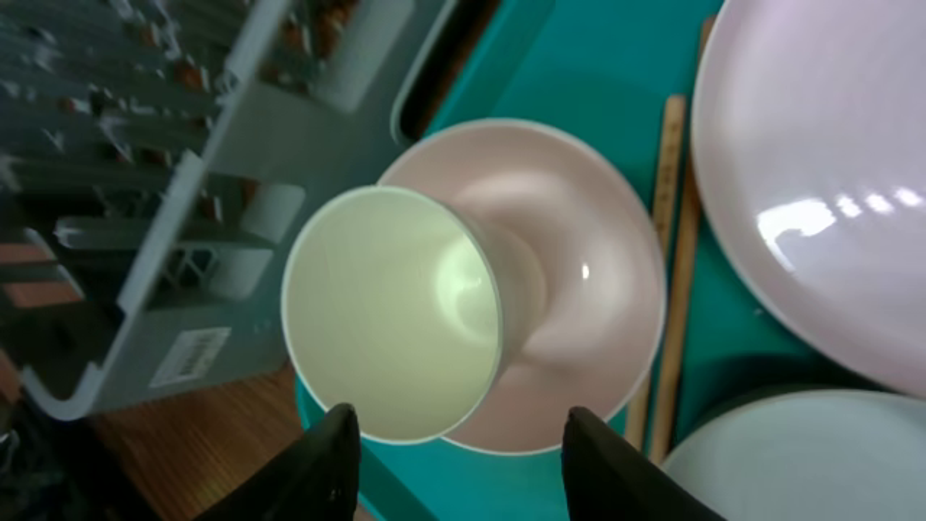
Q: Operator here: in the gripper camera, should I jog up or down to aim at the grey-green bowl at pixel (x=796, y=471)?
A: Down
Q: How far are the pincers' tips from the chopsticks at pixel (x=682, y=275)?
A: 12.6 cm
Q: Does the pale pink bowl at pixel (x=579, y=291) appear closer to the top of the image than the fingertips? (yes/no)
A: Yes
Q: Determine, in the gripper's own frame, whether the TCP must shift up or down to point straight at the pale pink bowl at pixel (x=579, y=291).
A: Down
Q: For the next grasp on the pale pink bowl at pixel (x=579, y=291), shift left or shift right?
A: Right
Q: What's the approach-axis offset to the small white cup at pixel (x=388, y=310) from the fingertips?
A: 8.3 cm
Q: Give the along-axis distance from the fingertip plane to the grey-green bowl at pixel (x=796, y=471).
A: 4.9 cm
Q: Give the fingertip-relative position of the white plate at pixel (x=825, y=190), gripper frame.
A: Right by 12.8 cm, up by 2.5 cm and forward by 8.7 cm
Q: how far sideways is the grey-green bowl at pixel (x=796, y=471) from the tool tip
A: Right by 12.1 cm
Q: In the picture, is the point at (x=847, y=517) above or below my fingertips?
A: Below
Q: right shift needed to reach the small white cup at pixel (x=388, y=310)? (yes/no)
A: No
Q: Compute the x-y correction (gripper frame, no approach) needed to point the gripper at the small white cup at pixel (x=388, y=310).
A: Left by 2.7 cm and down by 2.1 cm
